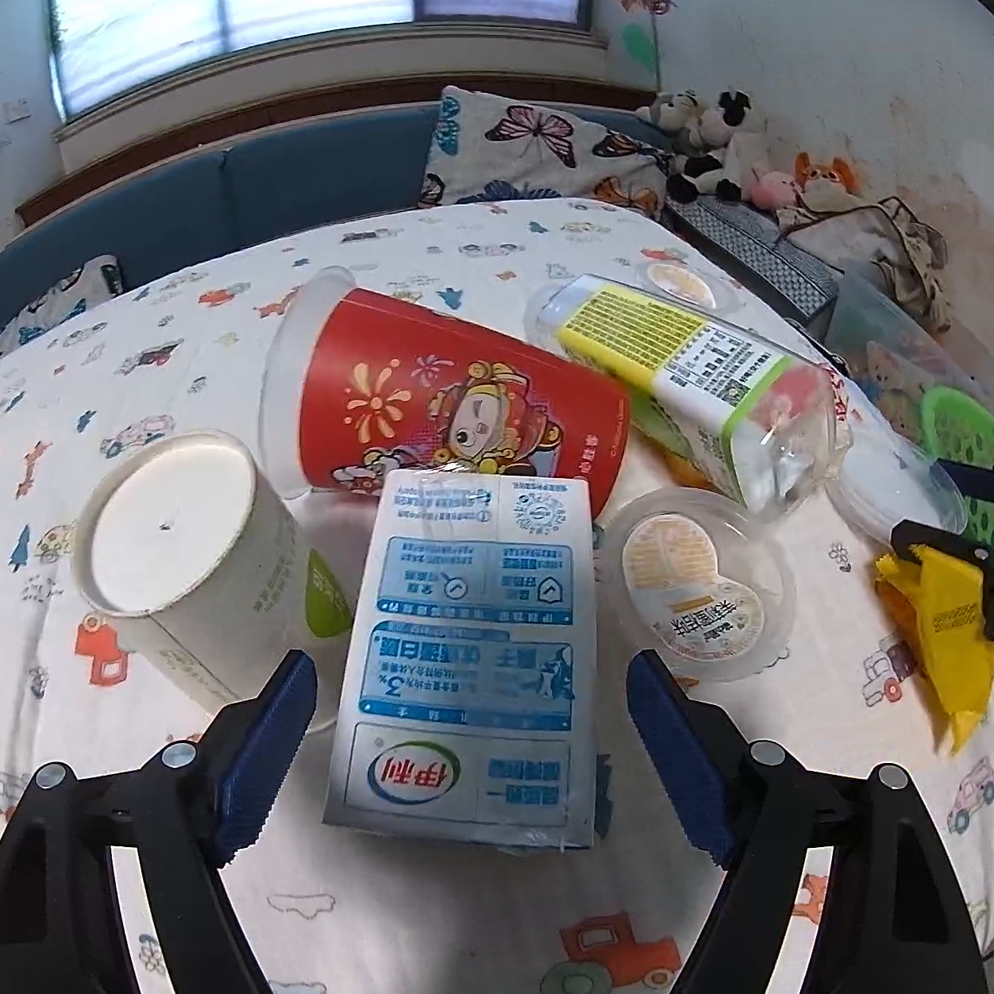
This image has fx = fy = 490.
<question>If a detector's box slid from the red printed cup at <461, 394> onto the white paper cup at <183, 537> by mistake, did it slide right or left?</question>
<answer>Left.</answer>
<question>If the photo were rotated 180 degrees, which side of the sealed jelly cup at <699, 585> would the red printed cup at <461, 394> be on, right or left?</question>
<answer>Right.</answer>
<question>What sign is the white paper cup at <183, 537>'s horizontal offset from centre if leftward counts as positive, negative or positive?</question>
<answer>Positive.</answer>
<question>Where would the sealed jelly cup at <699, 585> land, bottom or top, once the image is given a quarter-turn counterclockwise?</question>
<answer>Top.</answer>
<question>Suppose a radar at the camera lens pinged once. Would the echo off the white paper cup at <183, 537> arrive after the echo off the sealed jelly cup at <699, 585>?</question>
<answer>No.</answer>
